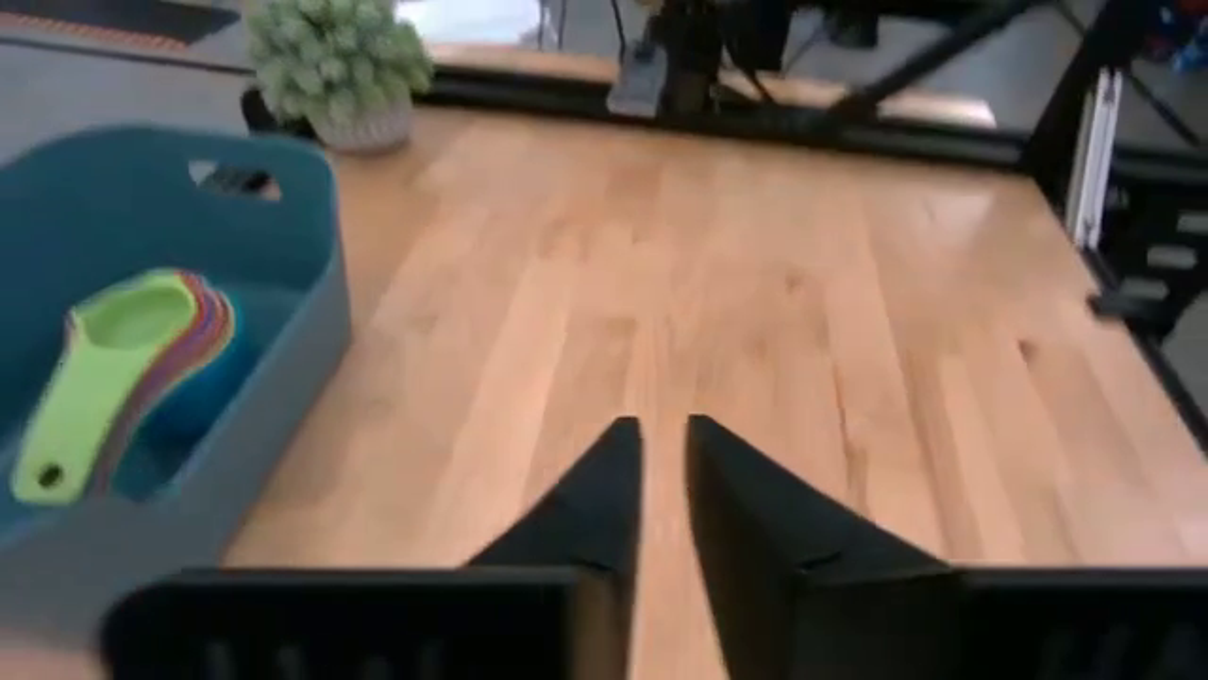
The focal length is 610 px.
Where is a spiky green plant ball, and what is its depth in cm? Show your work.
Pixel: (342, 59)
Edge pixels: (251, 62), (431, 62)
Apparent size = 431 - 251 = 180 px
Physical size ≈ 14.5 cm
Depth = focal length · physical size / apparent size = 610 · 14.5 / 180 = 49.1 cm
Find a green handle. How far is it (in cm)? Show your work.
Pixel: (133, 320)
Edge pixels: (16, 498), (161, 270)
Apparent size = √((161 - 16)² + (498 - 270)²) = 270 px
Physical size ≈ 13.2 cm
Depth = focal length · physical size / apparent size = 610 · 13.2 / 270 = 29.8 cm
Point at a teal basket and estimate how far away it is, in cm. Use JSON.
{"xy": [110, 210], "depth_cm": 38.7}
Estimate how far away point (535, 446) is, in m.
0.368
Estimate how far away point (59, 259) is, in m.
0.368
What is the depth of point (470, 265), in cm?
48.2
